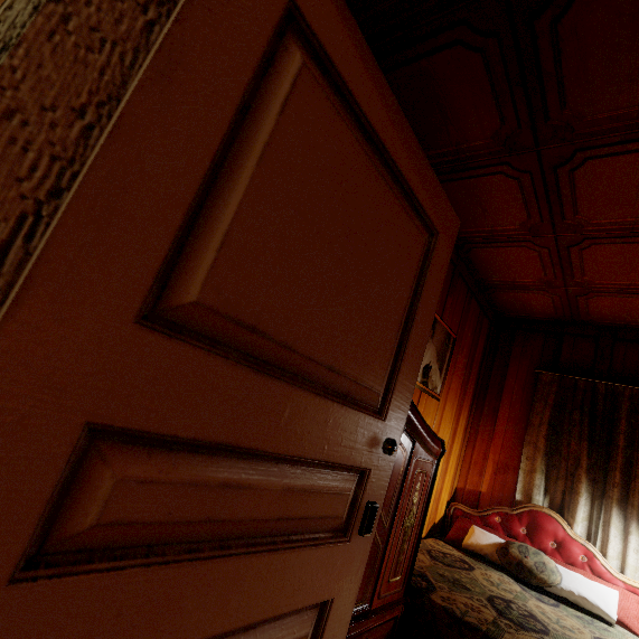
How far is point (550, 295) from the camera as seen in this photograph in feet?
10.9

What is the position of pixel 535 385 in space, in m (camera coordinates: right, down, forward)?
(2.27, 0.69, 3.69)

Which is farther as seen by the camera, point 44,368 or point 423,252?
point 423,252

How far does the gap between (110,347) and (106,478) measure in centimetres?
20

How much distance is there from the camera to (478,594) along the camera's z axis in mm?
2105

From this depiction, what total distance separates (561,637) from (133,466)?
2.60 m

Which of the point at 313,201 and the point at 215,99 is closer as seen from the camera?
the point at 215,99

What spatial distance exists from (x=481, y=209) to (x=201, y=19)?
2386 millimetres

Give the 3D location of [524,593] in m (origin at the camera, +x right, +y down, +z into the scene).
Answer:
(1.42, 1.89, 2.42)

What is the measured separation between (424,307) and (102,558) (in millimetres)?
1082

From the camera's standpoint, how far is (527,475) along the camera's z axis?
3.34m

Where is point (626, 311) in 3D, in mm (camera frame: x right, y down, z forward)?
(2744, -69, 3123)

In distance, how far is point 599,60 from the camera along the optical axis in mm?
1439

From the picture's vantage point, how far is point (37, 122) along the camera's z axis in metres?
0.47

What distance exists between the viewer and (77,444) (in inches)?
20.4

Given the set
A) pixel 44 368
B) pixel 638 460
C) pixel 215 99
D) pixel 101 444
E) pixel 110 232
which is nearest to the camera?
pixel 44 368

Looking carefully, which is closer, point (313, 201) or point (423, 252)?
point (313, 201)

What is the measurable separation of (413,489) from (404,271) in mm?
1200

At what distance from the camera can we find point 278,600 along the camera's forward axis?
85 cm

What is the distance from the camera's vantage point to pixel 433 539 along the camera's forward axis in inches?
123

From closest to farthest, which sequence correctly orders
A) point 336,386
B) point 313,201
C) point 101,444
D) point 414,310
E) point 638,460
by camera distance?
point 101,444 → point 313,201 → point 336,386 → point 414,310 → point 638,460

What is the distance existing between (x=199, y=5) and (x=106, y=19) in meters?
0.15

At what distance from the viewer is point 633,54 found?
1377mm
